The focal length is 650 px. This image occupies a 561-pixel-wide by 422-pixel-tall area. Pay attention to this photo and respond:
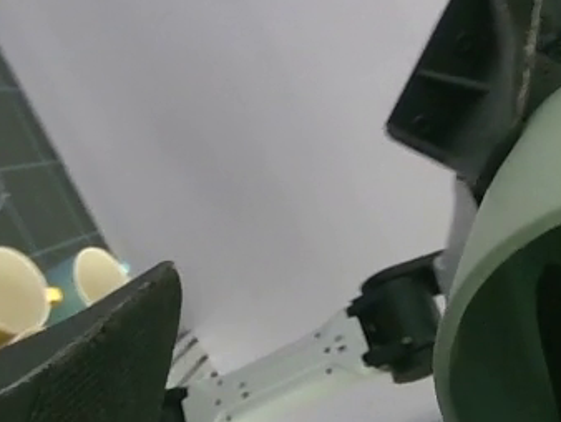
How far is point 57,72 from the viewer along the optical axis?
98.3 centimetres

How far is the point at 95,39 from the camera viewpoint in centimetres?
96.3

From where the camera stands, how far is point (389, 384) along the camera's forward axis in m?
0.944

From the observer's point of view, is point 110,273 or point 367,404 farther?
point 367,404

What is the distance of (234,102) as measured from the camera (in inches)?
36.63

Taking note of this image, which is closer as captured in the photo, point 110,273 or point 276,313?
point 110,273

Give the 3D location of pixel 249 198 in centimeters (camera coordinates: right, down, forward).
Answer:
(-4.1, -1.8, 95.4)

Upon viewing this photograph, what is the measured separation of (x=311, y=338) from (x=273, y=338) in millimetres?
396

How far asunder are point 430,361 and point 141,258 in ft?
1.897

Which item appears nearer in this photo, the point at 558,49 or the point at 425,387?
the point at 558,49

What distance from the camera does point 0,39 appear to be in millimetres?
943

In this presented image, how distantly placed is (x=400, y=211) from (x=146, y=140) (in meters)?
0.381

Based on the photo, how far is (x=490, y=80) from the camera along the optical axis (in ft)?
0.618

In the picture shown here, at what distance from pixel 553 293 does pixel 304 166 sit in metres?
0.807

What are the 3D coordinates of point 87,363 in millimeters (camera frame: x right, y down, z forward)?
(-27, 21, 97)

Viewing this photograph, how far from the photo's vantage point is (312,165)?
3.021 feet

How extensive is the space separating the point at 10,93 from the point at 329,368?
58.8 centimetres

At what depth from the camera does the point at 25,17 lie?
0.982 meters

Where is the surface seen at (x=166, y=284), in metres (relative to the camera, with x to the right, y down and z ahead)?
(-0.022, 0.015, 0.134)

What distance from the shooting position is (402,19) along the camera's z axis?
0.850 m

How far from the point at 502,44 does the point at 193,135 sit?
80.7cm

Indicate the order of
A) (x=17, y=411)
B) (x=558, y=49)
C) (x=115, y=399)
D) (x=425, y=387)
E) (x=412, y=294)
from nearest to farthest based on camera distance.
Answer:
(x=17, y=411) < (x=115, y=399) < (x=558, y=49) < (x=412, y=294) < (x=425, y=387)

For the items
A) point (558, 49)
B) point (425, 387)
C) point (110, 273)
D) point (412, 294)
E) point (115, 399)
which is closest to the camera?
point (115, 399)
